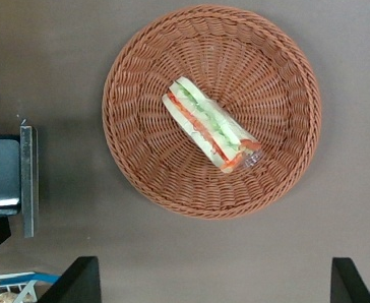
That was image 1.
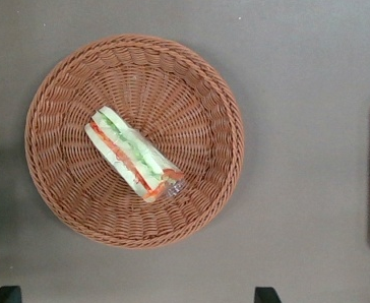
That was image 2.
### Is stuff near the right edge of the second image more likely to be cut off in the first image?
Yes

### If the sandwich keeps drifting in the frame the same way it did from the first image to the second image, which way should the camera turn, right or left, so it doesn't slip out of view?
Left

